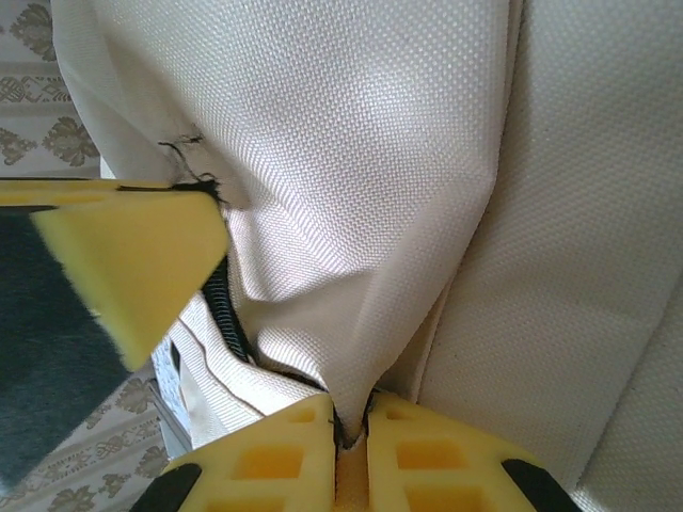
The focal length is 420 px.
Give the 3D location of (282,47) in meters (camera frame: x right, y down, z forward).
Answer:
(-0.012, -0.041, 0.082)

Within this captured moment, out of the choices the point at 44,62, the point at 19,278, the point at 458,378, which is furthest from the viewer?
the point at 44,62

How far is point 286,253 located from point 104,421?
0.752 m

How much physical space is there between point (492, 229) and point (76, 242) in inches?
2.70

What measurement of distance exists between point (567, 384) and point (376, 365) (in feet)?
0.111

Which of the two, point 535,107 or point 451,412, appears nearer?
point 535,107

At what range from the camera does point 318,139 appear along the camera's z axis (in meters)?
0.083

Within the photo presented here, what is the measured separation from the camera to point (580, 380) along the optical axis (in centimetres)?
7.0

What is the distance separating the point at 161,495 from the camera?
0.056m

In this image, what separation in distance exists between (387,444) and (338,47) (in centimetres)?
7.0

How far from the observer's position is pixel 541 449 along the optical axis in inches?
3.02

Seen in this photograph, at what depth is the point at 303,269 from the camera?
0.099 m

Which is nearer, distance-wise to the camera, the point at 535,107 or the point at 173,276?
the point at 535,107

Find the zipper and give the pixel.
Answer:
(226,315)

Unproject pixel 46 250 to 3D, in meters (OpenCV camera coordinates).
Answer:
(-0.046, -0.001, 0.063)

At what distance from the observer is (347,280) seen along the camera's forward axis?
0.300 ft

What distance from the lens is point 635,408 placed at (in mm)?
66

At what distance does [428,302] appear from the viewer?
78 mm
